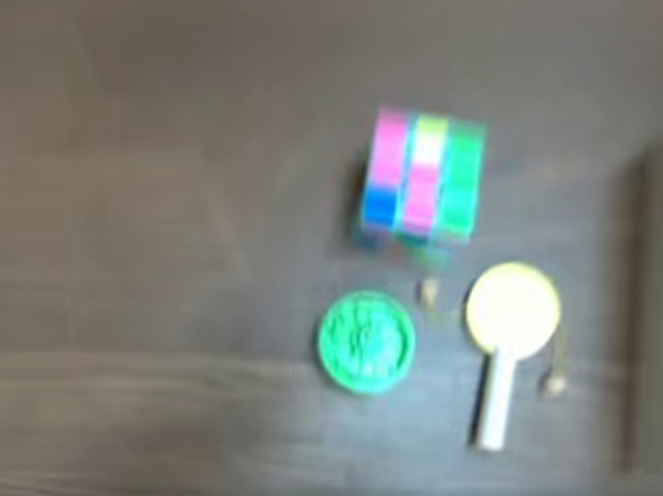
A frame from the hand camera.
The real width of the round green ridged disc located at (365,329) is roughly 5.2 centimeters.
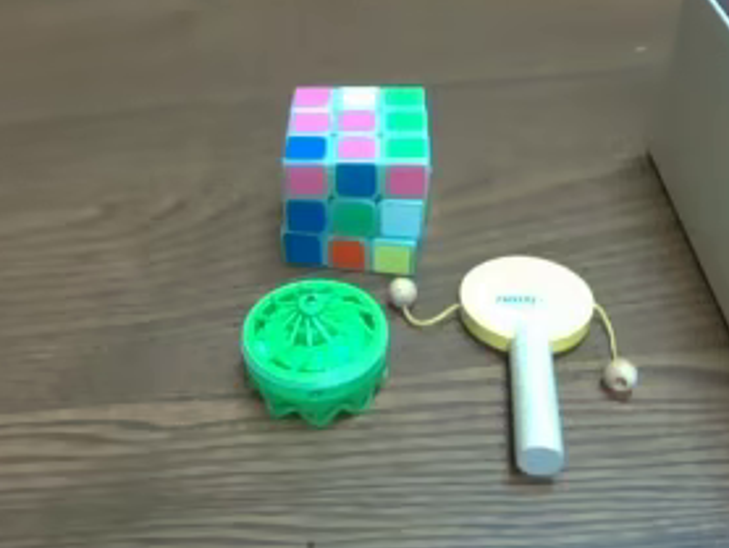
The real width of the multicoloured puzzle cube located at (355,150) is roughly 5.6 centimeters.
